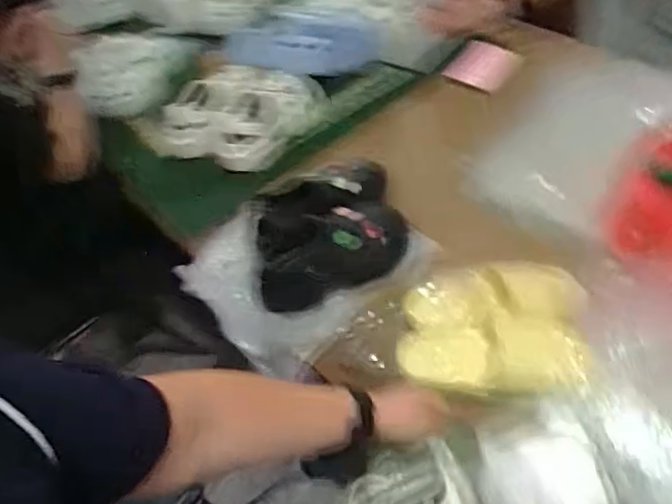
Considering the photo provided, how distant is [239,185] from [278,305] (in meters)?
0.320

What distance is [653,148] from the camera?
36.41 inches

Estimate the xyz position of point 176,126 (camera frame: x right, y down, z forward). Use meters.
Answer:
(-0.315, -0.247, 1.127)

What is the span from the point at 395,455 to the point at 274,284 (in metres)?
0.360

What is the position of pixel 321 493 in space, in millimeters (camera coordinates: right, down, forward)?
(-33, 540, 1280)

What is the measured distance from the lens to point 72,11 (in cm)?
154.1

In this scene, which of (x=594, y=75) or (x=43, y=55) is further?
(x=594, y=75)

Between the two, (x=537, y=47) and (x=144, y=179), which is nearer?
(x=144, y=179)

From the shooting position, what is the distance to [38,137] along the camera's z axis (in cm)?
106.4

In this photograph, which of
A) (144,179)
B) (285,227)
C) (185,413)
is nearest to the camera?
(185,413)

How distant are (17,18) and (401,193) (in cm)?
85.6

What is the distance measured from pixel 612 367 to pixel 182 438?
1.837 ft

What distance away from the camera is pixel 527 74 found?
141.3cm

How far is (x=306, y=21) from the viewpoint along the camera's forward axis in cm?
131.3

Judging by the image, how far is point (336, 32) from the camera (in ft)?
3.966

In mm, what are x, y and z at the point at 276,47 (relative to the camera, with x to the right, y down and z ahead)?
(-128, -437, 1224)

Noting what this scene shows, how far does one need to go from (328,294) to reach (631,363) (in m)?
0.438

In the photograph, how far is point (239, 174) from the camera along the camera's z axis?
1128 millimetres

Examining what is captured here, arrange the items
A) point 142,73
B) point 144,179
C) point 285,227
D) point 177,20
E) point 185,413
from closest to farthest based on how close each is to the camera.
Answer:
point 185,413 < point 285,227 < point 144,179 < point 142,73 < point 177,20

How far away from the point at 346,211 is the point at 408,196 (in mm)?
317

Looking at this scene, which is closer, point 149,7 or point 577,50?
point 577,50

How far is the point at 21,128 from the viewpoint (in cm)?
105.9

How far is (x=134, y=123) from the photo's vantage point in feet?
3.820
